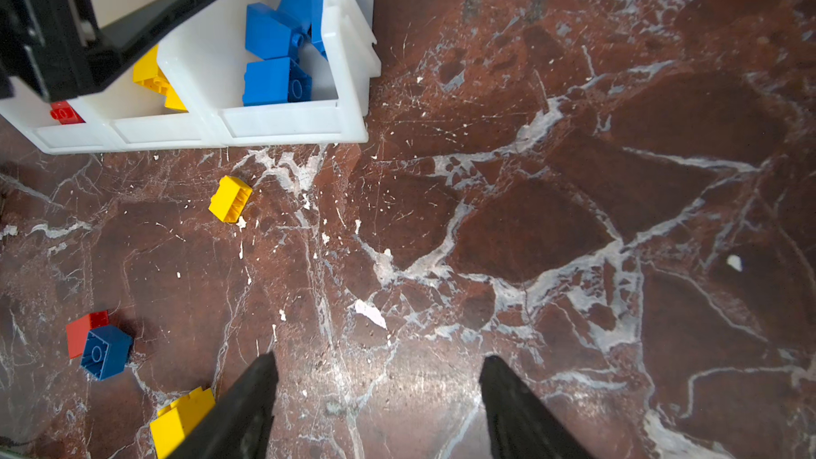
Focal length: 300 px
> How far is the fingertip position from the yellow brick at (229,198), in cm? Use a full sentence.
Distance from the claw tips to the yellow brick at (229,198) is estimated at 20.0 cm.
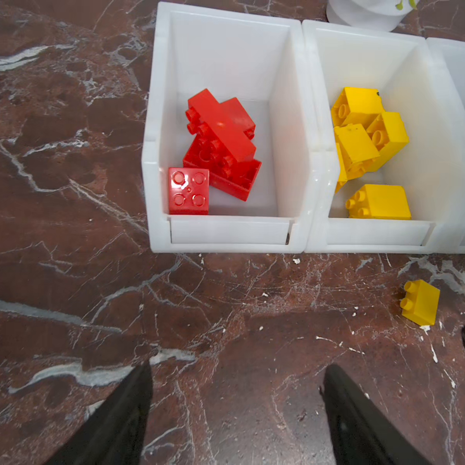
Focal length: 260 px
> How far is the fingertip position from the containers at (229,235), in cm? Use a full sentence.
Distance from the claw tips to the containers at (229,235) is estimated at 11.5 cm.
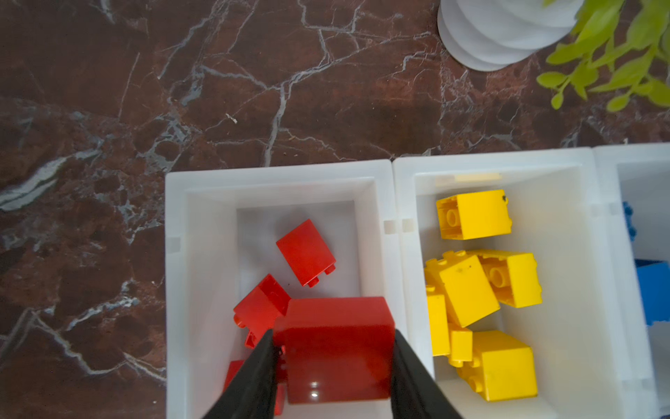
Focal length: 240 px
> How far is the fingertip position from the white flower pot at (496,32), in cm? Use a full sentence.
Distance from the claw tips to the white flower pot at (496,32) is estimated at 22.7 cm.
